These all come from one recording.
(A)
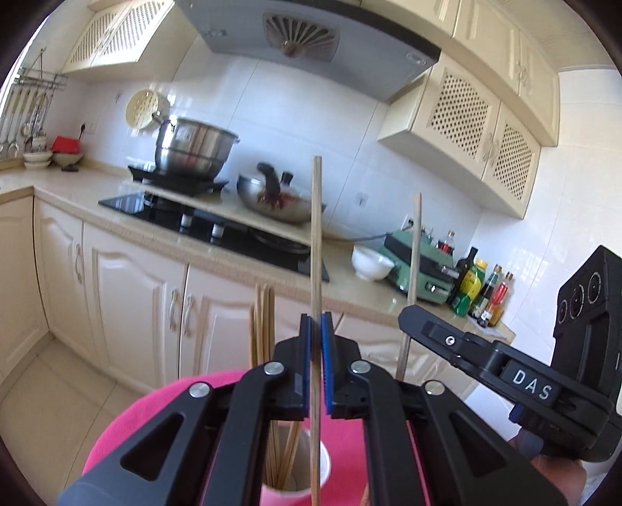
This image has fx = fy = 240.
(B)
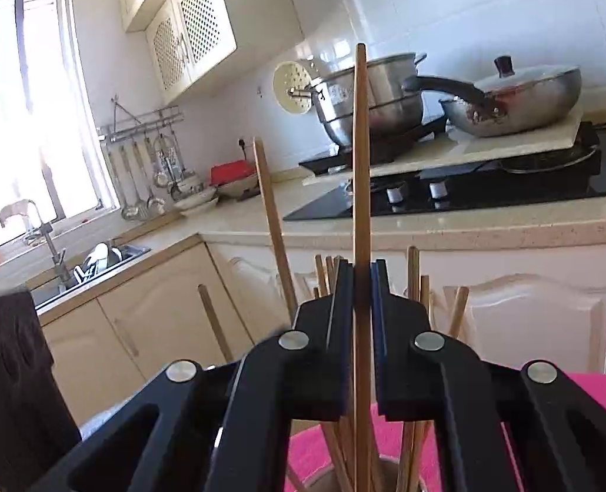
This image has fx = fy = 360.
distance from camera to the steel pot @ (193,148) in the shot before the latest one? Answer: It's 60.2 centimetres away.
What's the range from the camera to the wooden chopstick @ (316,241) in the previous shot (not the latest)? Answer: About 14.0 centimetres.
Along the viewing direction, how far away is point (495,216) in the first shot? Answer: 100.7 centimetres or so.
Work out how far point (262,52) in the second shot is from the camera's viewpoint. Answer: It's 121.4 centimetres away.
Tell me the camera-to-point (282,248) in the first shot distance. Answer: I'd say 73.8 centimetres.
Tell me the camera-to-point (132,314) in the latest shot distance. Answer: It's 104.3 centimetres away.
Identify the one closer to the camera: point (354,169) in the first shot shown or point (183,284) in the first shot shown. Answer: Point (183,284) in the first shot shown is in front.
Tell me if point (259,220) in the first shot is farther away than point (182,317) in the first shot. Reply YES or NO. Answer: YES
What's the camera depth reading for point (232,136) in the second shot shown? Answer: 181.8 centimetres from the camera.
